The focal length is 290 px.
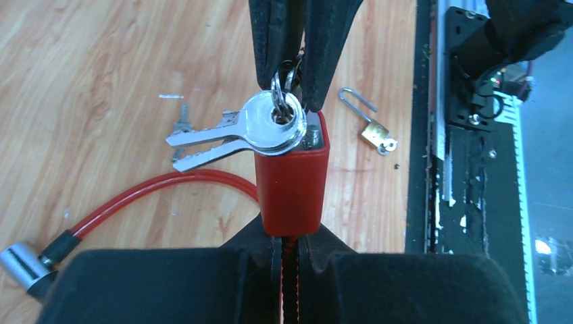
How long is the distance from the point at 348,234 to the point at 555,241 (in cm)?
27.7

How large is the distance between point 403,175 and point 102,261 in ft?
1.178

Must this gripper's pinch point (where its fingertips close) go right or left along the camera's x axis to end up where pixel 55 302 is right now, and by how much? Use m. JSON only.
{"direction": "left", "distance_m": 0.024}

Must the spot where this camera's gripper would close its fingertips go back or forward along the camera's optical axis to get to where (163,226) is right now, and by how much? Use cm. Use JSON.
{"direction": "forward", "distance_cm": 14.1}

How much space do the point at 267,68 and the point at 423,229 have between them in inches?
13.69

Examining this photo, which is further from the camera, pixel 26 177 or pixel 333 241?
pixel 26 177

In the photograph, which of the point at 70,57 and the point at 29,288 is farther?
the point at 70,57

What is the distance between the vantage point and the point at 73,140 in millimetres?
298

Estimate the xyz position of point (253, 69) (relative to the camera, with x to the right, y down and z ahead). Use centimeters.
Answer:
(-4.8, -11.8, 35.9)

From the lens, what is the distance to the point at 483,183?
1.219 ft

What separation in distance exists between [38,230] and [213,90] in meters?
0.220

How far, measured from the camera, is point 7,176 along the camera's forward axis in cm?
27.7

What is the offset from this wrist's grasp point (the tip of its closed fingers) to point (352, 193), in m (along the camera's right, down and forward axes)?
(0.071, 0.014, 0.188)

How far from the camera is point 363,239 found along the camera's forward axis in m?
0.325

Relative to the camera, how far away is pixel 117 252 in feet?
0.112

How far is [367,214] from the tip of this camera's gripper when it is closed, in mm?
208

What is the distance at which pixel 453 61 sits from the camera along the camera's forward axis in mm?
409

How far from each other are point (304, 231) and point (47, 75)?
1.204 feet

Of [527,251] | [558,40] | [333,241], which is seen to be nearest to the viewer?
[333,241]

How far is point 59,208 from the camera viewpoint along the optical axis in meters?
0.278

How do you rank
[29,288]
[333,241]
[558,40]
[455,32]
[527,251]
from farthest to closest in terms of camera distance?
[455,32] > [527,251] > [558,40] > [29,288] > [333,241]

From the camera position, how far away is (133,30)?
0.344 meters

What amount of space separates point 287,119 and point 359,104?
0.324 m

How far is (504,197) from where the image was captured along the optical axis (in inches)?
14.60

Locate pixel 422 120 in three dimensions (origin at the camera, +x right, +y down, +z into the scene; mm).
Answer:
(180, -61, 400)

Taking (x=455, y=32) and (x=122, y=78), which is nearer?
(x=122, y=78)

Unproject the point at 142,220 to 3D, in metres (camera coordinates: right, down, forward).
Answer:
(-0.148, 0.055, 0.289)
